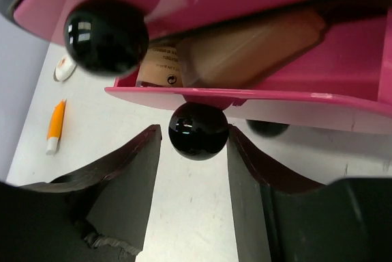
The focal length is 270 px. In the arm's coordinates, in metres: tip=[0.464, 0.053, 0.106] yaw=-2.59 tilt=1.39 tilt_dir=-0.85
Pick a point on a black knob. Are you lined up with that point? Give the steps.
Black knob: at (198, 132)
Where the gripper would land, going straight down: (192, 132)
Offset right in the image ~ 0.018 m
Offset up in the image ~ -0.007 m
Image right, in the arm's axes = (cos(yaw), sin(yaw)) = (cos(-2.59), sin(-2.59)) = (-0.852, -0.524)
Image up, in the arm's axes = (-sin(yaw), cos(yaw)) = (0.524, -0.852)
Move = offset right * image right + offset up * image up = 0.018 * (-0.852, -0.524) + (-0.007) * (0.524, -0.852) = (-0.019, -0.003) m
Target = tip + move = (0.464, 0.053) + (-0.019, -0.003) = (0.445, 0.050) m
Distance to move = sqrt((-0.019)**2 + (-0.003)**2) = 0.019 m
Lined up (within 0.02 m)? 0.019 < 0.02, so yes
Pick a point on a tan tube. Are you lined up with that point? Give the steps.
Tan tube: at (251, 51)
Where the gripper would land, going straight down: (192, 132)
Offset right in the image ~ 0.048 m
Offset up in the image ~ 0.025 m
Image right, in the arm's axes = (cos(yaw), sin(yaw)) = (cos(-2.59), sin(-2.59)) = (-0.852, -0.524)
Image up, in the arm's axes = (-sin(yaw), cos(yaw)) = (0.524, -0.852)
Move = offset right * image right + offset up * image up = 0.048 * (-0.852, -0.524) + 0.025 * (0.524, -0.852) = (-0.028, -0.046) m
Target = tip + move = (0.464, 0.053) + (-0.028, -0.046) = (0.436, 0.007) m
Distance to move = sqrt((-0.028)**2 + (-0.046)**2) = 0.054 m
Lined up (within 0.02 m)? 0.054 >= 0.02, so no
